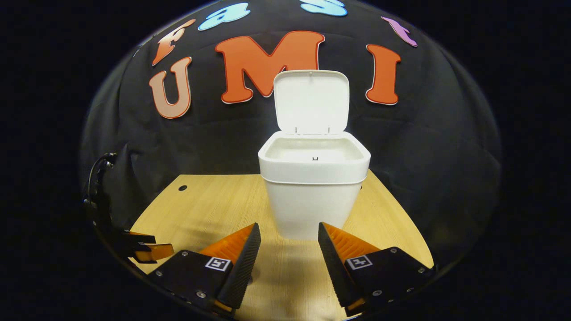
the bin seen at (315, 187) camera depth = 21.8 cm
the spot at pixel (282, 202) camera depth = 25.0 cm
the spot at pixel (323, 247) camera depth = 11.4 cm
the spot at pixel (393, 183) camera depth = 58.1 cm
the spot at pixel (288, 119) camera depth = 34.1 cm
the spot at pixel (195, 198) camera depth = 49.7 cm
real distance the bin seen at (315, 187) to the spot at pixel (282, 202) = 7.1 cm
